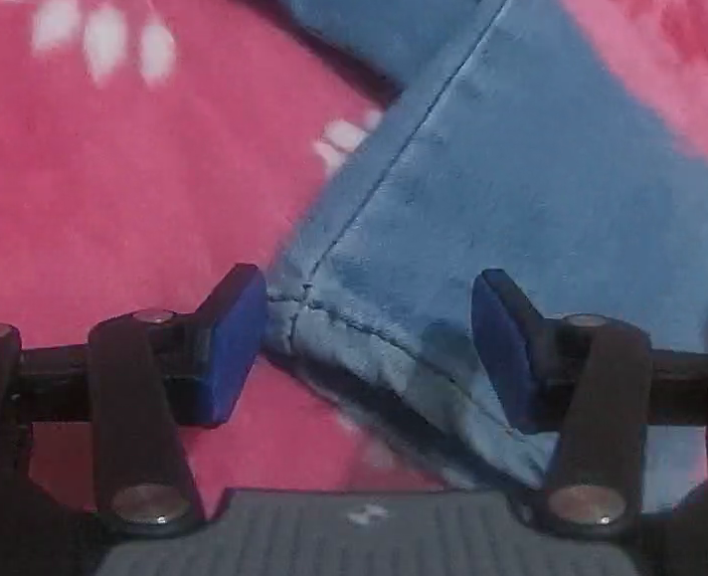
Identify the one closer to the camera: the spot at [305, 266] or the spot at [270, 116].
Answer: spot at [305, 266]
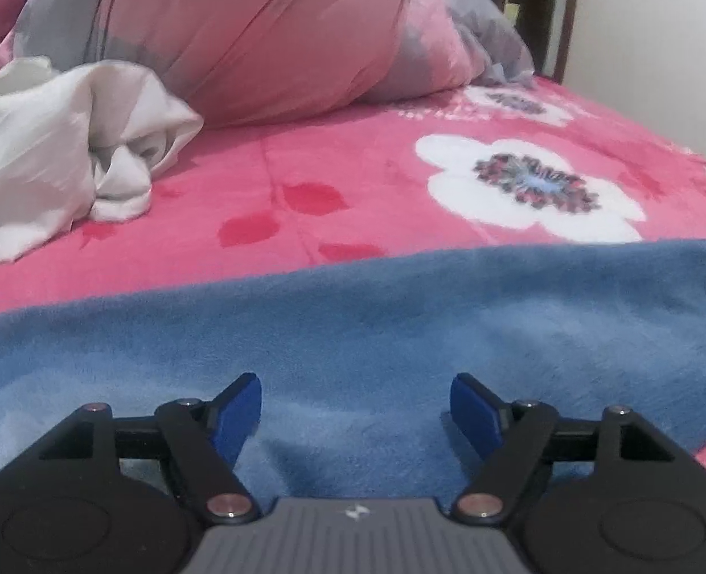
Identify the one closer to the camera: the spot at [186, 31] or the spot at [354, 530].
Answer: spot at [354, 530]
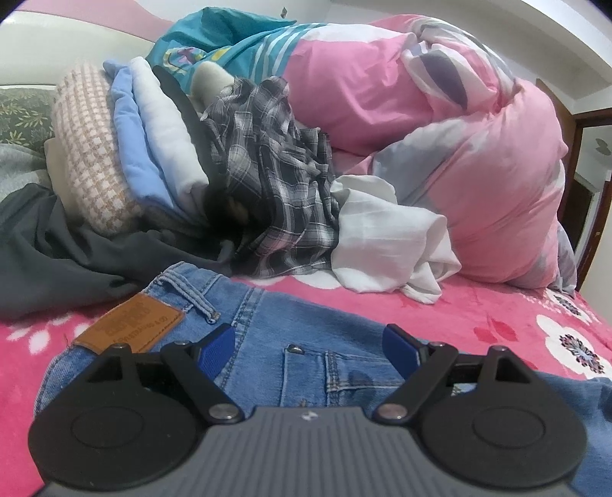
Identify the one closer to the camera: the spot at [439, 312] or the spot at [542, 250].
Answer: spot at [439, 312]
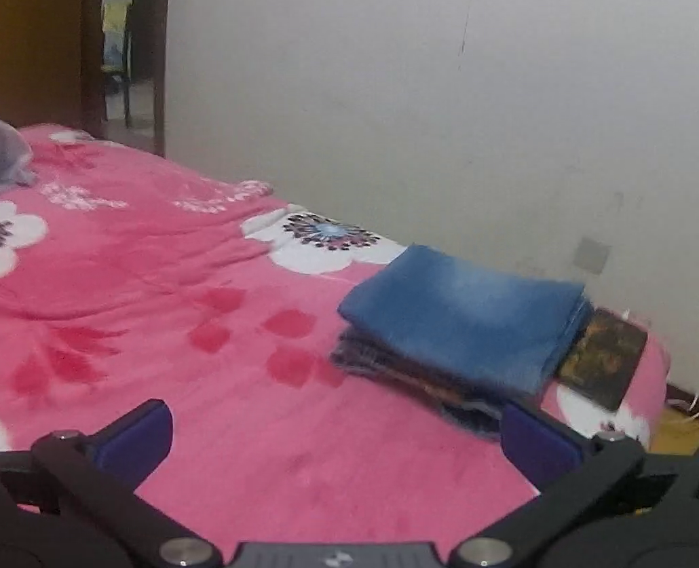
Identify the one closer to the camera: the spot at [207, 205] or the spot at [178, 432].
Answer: spot at [178, 432]
